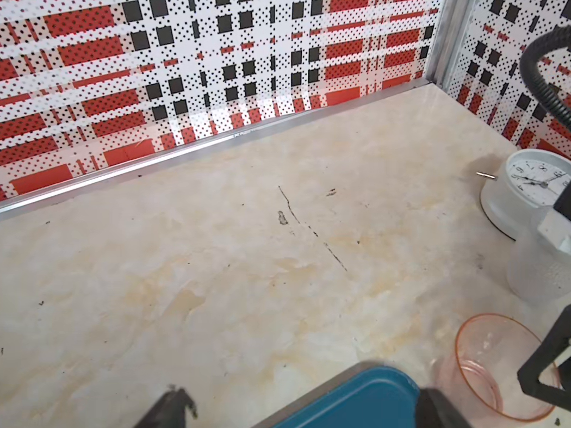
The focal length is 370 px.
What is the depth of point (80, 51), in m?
0.427
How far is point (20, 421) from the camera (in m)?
0.303
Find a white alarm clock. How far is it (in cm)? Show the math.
Position in the image: (534, 174)
Endpoints: (488, 217), (562, 156)
Size in the image = sqrt((562 - 488)^2 + (217 - 156)^2) = 96 px
Real size ≈ 12.2 cm
Distance = focal length * real size / size in the image = 370 * 12.2 / 96 = 47.0 cm
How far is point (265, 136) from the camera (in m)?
0.551
